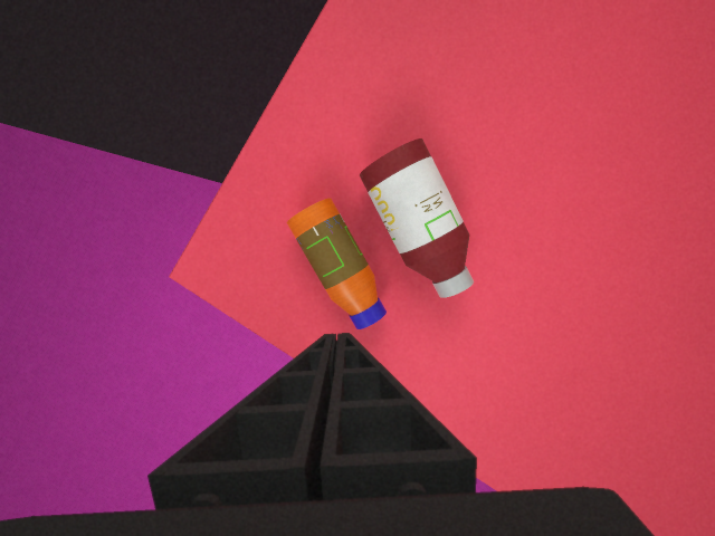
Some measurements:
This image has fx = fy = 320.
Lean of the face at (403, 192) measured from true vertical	78°
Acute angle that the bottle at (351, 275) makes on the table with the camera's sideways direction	61°
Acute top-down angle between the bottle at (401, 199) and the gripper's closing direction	65°
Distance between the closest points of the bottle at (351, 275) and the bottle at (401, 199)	27 mm
